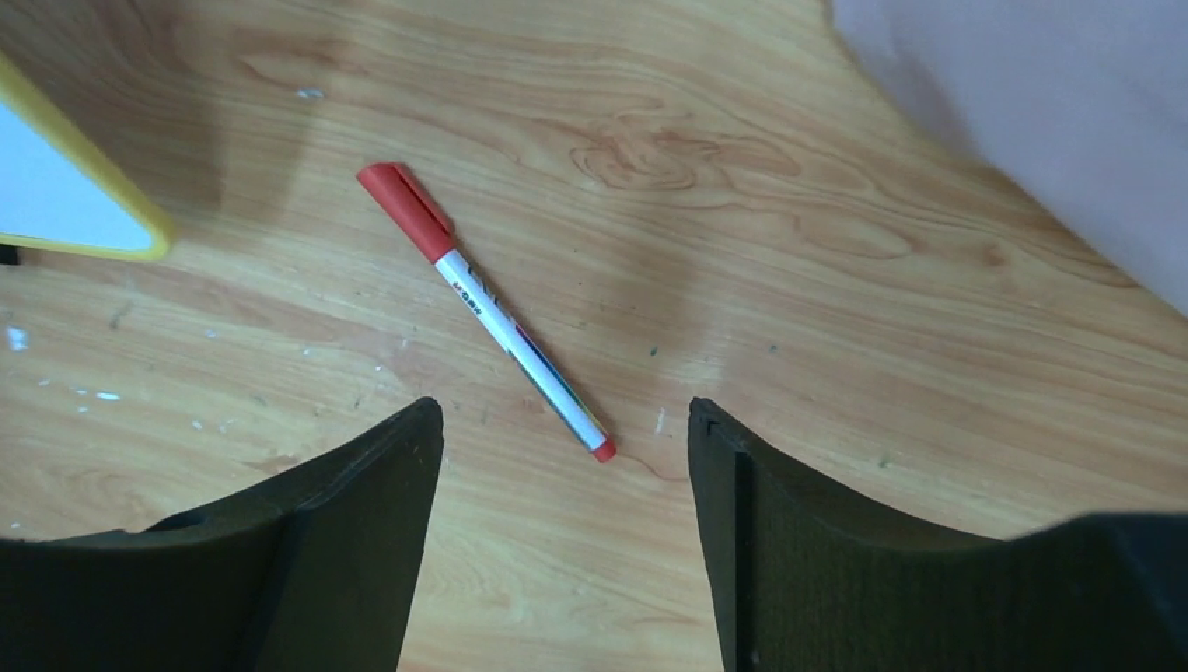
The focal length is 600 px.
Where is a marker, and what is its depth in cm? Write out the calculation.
Location: (385, 178)
Edge pixels: (375, 164), (616, 448)
Span in the image = sqrt((616 - 375)^2 + (448 - 164)^2) = 372 px
Physical span ≈ 13.8 cm
Distance from the camera = focal length * physical span / span in the image = 600 * 13.8 / 372 = 22.3 cm
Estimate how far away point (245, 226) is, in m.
0.23
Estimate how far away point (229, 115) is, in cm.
22.0
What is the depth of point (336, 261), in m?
0.23
